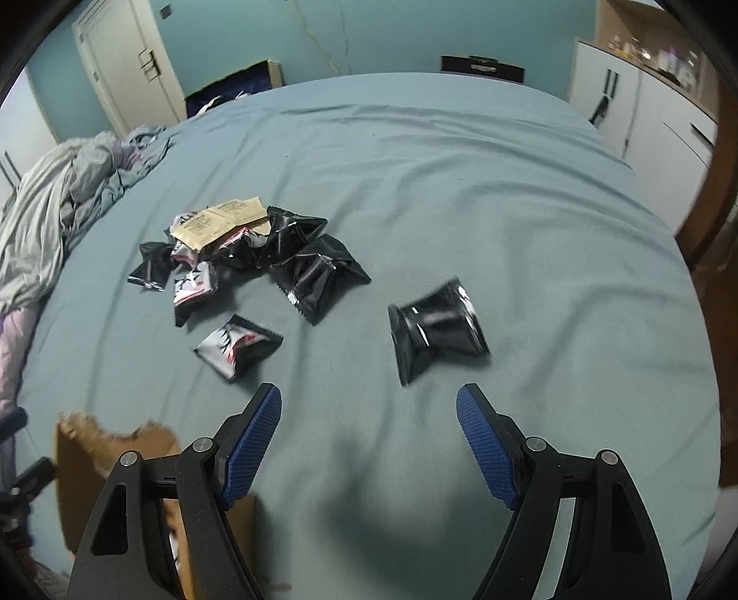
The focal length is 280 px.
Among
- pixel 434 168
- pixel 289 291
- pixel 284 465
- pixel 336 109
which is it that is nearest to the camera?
pixel 284 465

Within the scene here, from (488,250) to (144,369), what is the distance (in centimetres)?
34.2

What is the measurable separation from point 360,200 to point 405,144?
0.423ft

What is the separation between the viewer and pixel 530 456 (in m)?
0.066

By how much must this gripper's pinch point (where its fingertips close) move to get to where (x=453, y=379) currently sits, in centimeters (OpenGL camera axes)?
(5.6, -0.7, -5.1)

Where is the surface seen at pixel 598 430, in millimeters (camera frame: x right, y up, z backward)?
(166, -84, -141)

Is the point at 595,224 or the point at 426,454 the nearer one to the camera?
the point at 426,454

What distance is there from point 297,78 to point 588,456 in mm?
1887

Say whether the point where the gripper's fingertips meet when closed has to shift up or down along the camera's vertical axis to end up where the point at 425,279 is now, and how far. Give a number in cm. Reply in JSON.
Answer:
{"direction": "up", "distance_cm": 6.3}

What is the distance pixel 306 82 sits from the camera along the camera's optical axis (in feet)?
1.880

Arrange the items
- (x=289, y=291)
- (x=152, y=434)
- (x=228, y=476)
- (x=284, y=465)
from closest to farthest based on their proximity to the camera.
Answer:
(x=228, y=476), (x=152, y=434), (x=284, y=465), (x=289, y=291)

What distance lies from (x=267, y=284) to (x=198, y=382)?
0.343 feet

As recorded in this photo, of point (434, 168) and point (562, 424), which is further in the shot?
point (434, 168)

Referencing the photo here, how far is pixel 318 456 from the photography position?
16.6 centimetres

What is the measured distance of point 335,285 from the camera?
0.221 m

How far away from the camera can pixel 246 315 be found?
22.5cm

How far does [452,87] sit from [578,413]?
62.7 cm

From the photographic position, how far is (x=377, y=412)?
177mm

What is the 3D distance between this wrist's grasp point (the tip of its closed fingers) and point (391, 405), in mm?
56

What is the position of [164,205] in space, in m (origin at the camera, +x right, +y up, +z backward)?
(-0.330, 0.174, -0.349)

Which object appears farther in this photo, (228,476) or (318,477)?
(318,477)

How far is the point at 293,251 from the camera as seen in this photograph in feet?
0.741

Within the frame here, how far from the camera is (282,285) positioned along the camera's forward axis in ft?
0.711

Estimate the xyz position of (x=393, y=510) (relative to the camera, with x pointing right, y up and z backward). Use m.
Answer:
(0.016, -0.121, -0.144)

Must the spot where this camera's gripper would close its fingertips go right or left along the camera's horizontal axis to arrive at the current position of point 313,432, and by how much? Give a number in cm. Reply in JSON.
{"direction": "left", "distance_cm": 3.8}

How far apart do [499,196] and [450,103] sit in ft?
0.940

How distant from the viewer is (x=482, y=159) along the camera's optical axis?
0.963ft
